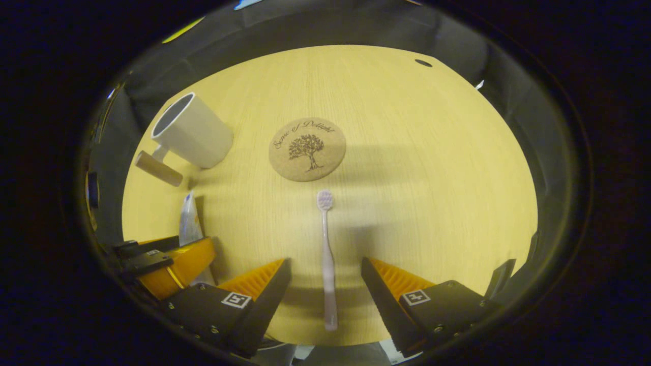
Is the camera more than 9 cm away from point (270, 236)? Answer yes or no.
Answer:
Yes
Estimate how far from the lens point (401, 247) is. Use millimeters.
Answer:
Approx. 149 mm
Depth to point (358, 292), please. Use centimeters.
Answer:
Approx. 13.9 cm
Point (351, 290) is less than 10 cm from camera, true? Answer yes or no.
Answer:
No
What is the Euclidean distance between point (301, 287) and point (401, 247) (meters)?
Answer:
Approx. 0.119 m
